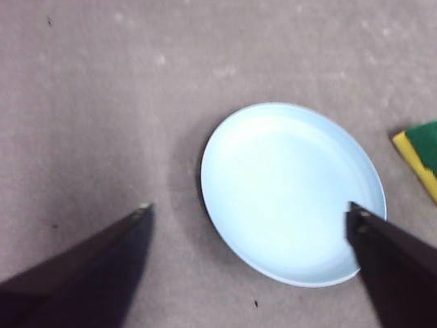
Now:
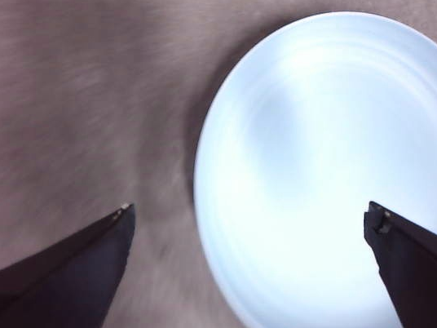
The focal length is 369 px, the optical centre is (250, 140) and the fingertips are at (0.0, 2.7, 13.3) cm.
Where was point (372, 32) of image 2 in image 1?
[301, 117]
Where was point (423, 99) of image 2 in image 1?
[335, 157]
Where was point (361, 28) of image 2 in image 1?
[291, 114]
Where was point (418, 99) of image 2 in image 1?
[332, 157]
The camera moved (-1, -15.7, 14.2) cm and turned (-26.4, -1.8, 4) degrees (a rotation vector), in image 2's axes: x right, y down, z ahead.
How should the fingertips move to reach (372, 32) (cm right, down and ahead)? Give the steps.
In image 1: (301, 117)
Lens distortion: small
Corrected for the turn = (301, 117) rotated by (26.4, 1.8, -4) degrees = (313, -78)
Disparity in y = -78 − 32 = -110 px
Pixels from centre = -78 − 140 = -218 px
Depth = (focal length × move down − pixels from centre × move ahead) ÷ disparity = (369 × (-15.7) − (-218) × 14.2) ÷ (-110) = (-5793.3 − (-3095.6)) ÷ (-110) = -2697.7 ÷ (-110) = 24.5 cm
Right of the camera = (x − centre x) × depth ÷ focal length = (372 − 250) × 24.5 ÷ 369 = 8.1 cm
Down from the camera = (y − centre y) × depth ÷ focal length = (32 − 140) × 24.5 ÷ 369 = -7.2 cm
From the fingertips = (right, down, depth) − fingertips = (8.1, -7.2, 24.5) − (0.0, 2.7, 13.3) = (8.1, -9.9, 11.2) cm
If I closed now, would that point be between the fingertips? no
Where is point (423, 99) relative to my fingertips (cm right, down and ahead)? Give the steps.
In image 1: (335, 157)
Lens distortion: small
Corrected for the turn = (335, 157) rotated by (26.4, 1.8, -4) degrees = (351, -30)
Disparity in y = -30 − 99 = -129 px
Pixels from centre = -30 − 140 = -170 px
Depth = (focal length × move down − pixels from centre × move ahead) ÷ disparity = (369 × (-15.7) − (-170) × 14.2) ÷ (-129) = (-5793.3 − (-2414)) ÷ (-129) = -3379.3 ÷ (-129) = 26.2 cm
Right of the camera = (x − centre x) × depth ÷ focal length = (423 − 250) × 26.2 ÷ 369 = 12.3 cm
Down from the camera = (y − centre y) × depth ÷ focal length = (99 − 140) × 26.2 ÷ 369 = -2.9 cm
From the fingertips = (right, down, depth) − fingertips = (12.3, -2.9, 26.2) − (0.0, 2.7, 13.3) = (12.3, -5.6, 12.9) cm
If I closed now, would that point be between the fingertips? no
